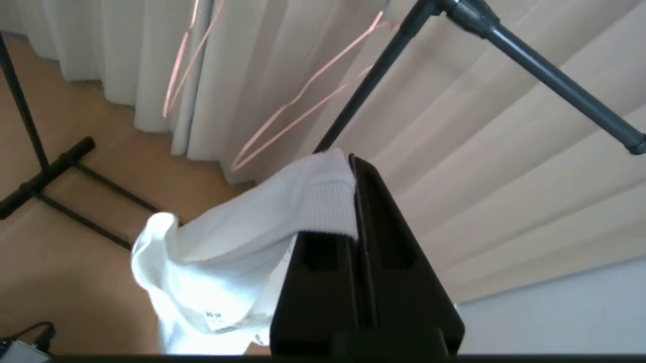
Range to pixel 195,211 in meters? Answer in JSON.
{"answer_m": 1.319}
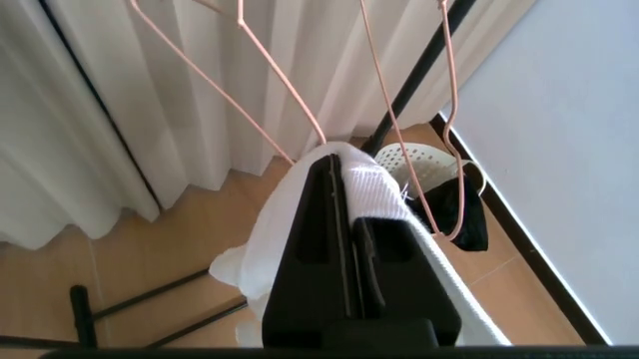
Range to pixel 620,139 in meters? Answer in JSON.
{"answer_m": 1.076}
